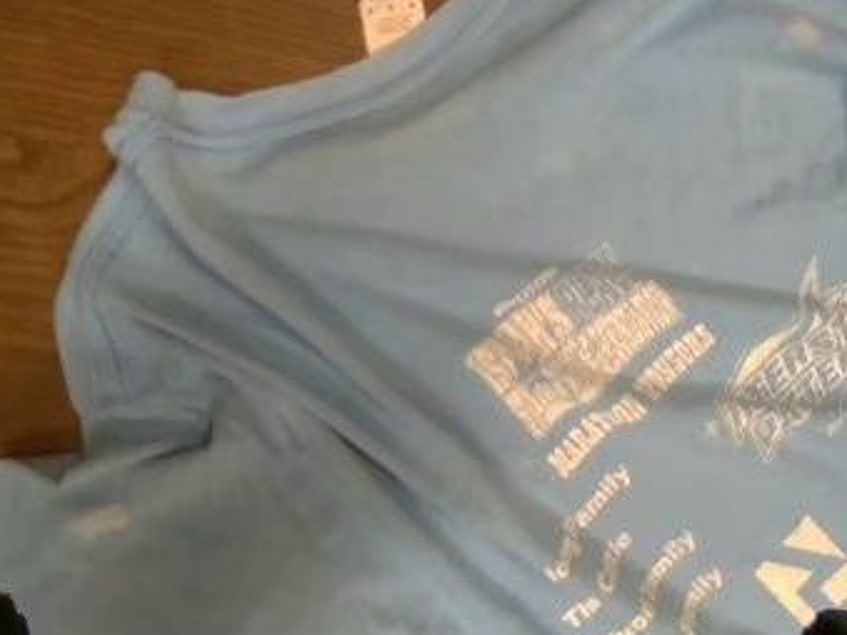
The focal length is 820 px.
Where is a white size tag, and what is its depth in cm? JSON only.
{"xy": [393, 13], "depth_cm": 33.4}
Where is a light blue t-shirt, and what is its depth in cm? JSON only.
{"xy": [543, 301], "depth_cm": 34.4}
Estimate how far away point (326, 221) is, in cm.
33.2
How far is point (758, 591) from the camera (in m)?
0.359
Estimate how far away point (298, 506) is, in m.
0.336
